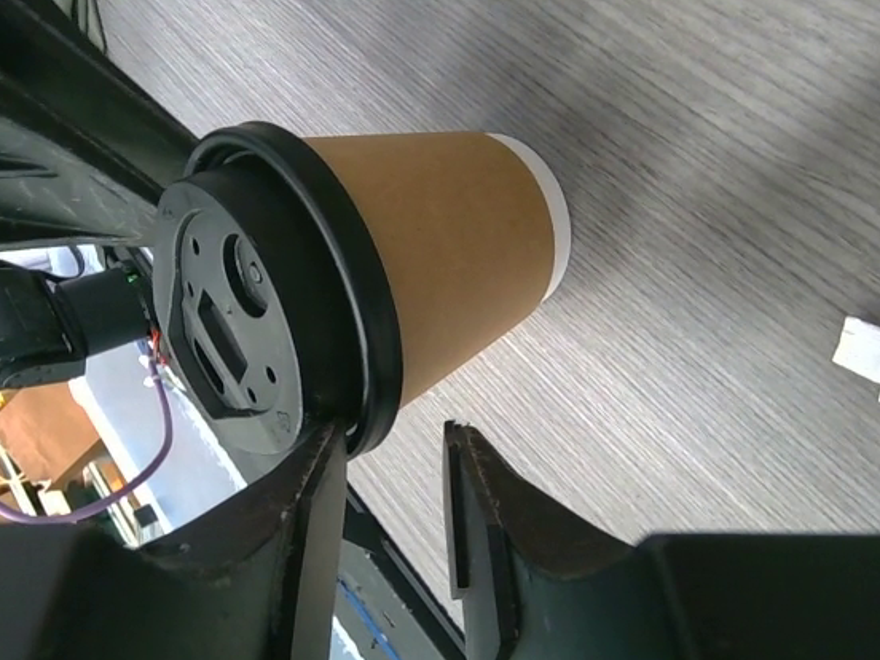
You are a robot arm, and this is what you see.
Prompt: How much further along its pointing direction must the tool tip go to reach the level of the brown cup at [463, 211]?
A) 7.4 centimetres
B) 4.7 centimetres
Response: B

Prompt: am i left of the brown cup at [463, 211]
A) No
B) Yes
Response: B

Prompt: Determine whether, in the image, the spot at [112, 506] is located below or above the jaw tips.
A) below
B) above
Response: A

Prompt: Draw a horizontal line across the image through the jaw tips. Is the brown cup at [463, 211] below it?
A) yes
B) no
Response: B

